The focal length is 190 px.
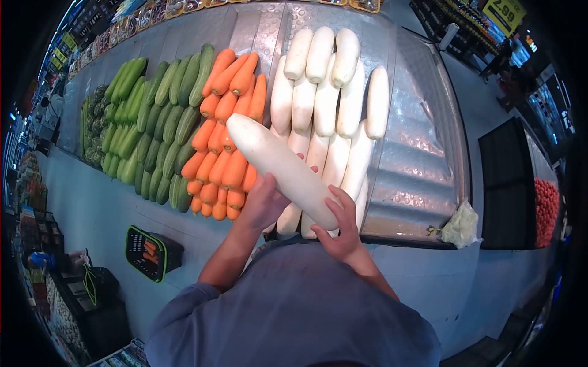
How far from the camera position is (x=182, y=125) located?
544 mm

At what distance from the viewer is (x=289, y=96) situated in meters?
0.50

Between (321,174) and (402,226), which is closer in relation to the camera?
(321,174)

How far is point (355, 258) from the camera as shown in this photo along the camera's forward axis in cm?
34.3

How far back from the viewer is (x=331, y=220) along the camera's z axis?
0.33m

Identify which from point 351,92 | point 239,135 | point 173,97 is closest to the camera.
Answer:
point 239,135

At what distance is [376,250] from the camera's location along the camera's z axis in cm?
152.2

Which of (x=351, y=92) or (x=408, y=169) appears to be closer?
(x=351, y=92)

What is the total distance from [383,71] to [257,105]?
0.41m

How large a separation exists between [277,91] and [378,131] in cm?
31.2

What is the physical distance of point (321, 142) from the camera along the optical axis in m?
0.55

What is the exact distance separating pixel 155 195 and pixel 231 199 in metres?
0.37

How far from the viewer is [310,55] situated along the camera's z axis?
0.44 m

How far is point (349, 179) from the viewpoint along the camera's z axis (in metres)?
0.53

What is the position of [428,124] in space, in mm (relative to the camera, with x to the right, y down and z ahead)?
(503, -215, 541)

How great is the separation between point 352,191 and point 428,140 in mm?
389

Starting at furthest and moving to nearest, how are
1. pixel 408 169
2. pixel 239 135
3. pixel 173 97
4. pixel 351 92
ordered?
pixel 408 169
pixel 173 97
pixel 351 92
pixel 239 135

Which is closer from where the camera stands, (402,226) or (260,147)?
(260,147)

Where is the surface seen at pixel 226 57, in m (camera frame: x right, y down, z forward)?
(-0.217, -0.410, 0.490)

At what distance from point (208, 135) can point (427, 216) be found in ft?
2.89

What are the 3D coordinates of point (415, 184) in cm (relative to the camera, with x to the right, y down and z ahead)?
(47.5, 0.8, 61.7)

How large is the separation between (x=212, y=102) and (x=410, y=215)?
818 mm

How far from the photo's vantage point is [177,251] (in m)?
1.46
